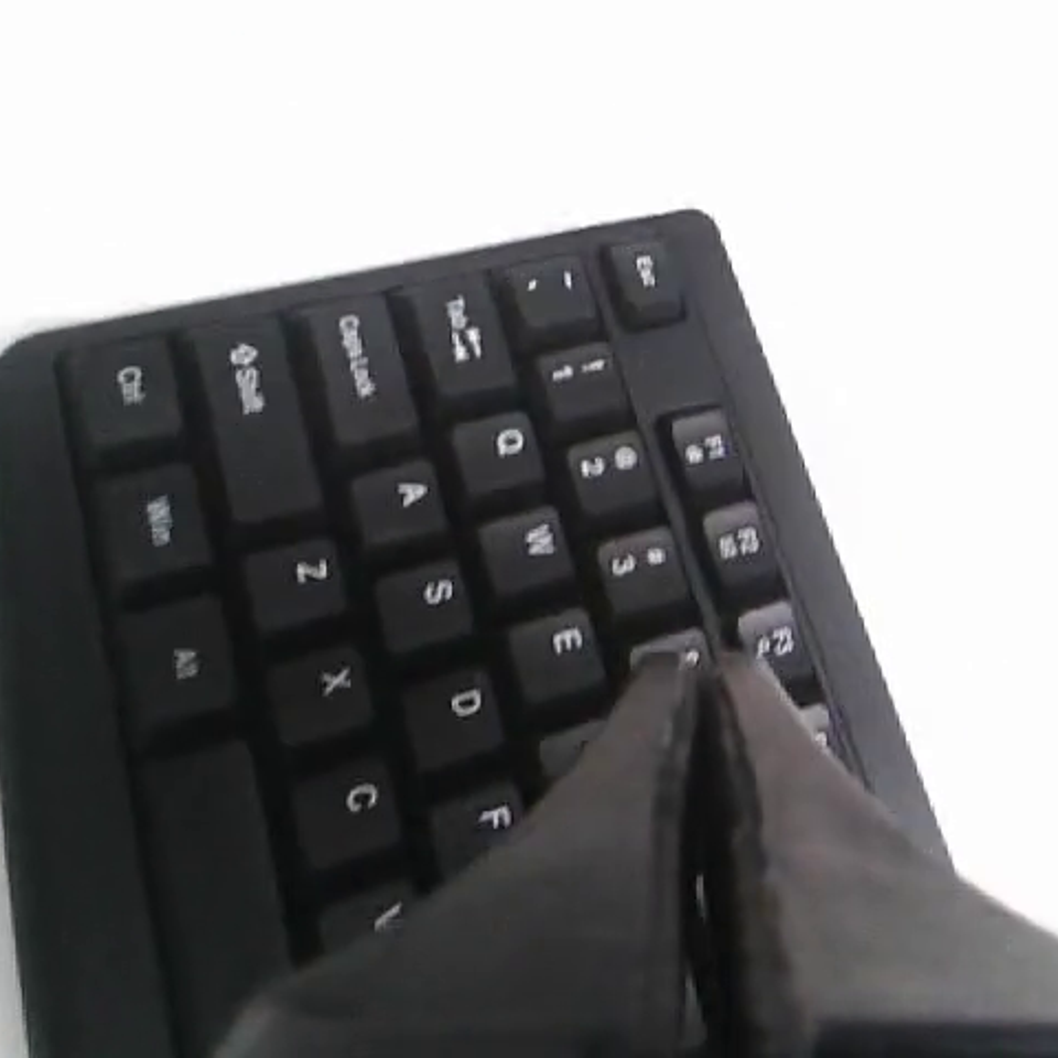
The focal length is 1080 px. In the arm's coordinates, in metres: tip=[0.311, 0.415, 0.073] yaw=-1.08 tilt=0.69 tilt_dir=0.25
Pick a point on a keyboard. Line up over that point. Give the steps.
Keyboard: at (344, 545)
Spot straight below the gripper: (590, 807)
Error right in the picture ≈ -0.046 m
Error up in the picture ≈ 0.041 m
Picture right, in the arm's axes = (cos(yaw), sin(yaw)) = (cos(-1.08), sin(-1.08)) = (0.471, -0.882)
Picture up, in the arm's axes = (-sin(yaw), cos(yaw)) = (0.882, 0.471)
Move = error right * picture right + error up * picture up = -0.046 * (0.471, -0.882) + 0.041 * (0.882, 0.471) = (0.014, 0.060) m
Target = tip + move = (0.311, 0.415) + (0.014, 0.060) = (0.325, 0.475) m
Distance to move = sqrt(0.014^2 + 0.060^2) = 0.062 m
Lined up already (within 0.02 m)? 0.062 >= 0.02, so no
